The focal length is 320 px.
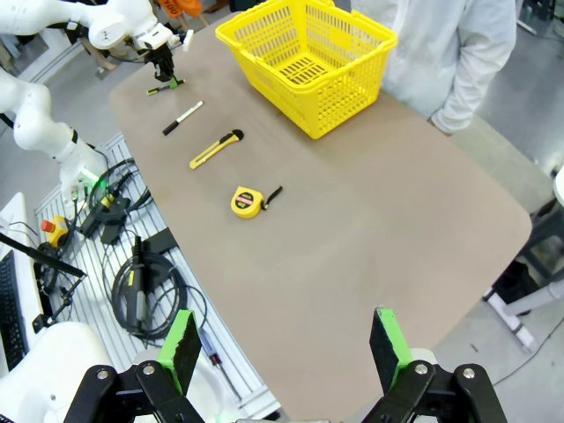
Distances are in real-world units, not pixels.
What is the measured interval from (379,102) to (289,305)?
50.0 cm

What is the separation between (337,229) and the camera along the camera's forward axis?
23.04 inches

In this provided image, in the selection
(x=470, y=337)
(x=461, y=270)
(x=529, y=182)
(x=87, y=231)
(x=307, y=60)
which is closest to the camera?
(x=461, y=270)

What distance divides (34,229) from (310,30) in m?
1.17

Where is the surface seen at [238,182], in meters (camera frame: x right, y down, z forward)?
(-0.093, -0.075, 0.675)

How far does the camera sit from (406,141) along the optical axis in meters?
0.64

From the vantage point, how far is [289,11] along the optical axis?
70.5 centimetres

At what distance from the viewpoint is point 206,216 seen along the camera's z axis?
65.4 cm

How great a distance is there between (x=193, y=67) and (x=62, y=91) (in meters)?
3.28

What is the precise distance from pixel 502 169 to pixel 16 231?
7.718 ft

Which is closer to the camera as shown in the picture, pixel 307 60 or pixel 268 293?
pixel 268 293

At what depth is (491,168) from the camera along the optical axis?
5.045ft

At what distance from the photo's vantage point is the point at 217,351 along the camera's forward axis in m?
0.67

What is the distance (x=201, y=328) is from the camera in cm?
69.6

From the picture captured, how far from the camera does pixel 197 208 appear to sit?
2.190 ft

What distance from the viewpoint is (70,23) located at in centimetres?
59.6

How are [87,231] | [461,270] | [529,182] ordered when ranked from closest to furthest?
1. [461,270]
2. [87,231]
3. [529,182]

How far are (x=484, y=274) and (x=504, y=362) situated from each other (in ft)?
3.48

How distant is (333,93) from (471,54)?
43.2 cm

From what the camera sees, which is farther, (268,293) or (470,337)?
(470,337)

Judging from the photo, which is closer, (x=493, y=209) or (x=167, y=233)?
(x=493, y=209)

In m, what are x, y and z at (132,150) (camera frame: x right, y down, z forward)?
(-0.408, -0.186, 0.796)

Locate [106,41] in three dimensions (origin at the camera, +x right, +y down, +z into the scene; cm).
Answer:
(-43.3, -43.4, 61.9)
